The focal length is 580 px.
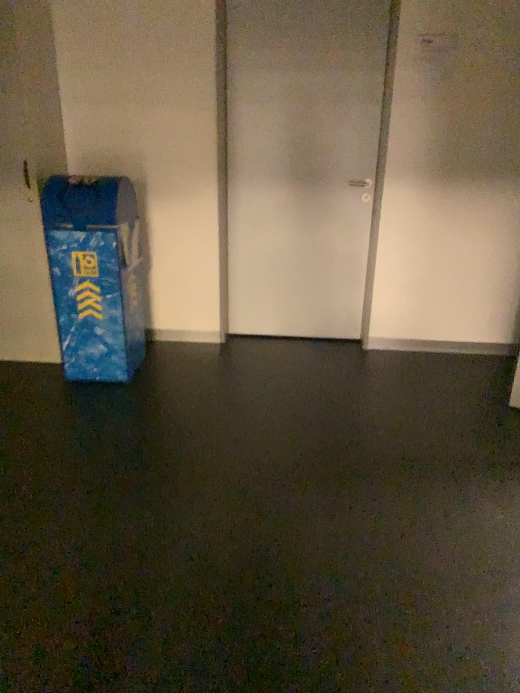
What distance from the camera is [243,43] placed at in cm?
324

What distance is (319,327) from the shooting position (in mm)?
3869

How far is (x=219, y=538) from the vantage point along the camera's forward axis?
208cm

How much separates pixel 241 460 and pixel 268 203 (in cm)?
171

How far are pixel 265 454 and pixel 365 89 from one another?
6.96 ft

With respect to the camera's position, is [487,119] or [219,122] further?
[219,122]

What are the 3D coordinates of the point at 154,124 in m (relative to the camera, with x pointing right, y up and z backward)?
(-0.60, 1.23, -3.31)

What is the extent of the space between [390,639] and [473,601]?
0.33 meters

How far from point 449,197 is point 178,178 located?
158cm

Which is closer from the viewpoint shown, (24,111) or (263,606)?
(263,606)

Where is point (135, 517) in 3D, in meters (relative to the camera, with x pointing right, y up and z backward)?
(-0.46, -0.67, -2.18)

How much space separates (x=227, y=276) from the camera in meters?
3.79

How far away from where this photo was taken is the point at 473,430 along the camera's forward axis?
283 cm

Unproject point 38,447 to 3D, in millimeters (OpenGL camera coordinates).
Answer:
(-999, -487, -2619)

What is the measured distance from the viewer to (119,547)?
6.67 ft

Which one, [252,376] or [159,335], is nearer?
[252,376]

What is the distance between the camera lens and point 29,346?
3.44m

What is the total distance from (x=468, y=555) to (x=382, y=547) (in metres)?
0.30

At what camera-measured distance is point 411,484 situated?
7.89 ft

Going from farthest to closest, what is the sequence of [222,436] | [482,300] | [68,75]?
[482,300]
[68,75]
[222,436]

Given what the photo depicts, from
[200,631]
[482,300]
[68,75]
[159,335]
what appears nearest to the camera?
[200,631]

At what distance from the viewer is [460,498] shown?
2.33 m

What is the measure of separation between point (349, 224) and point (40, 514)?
7.85ft
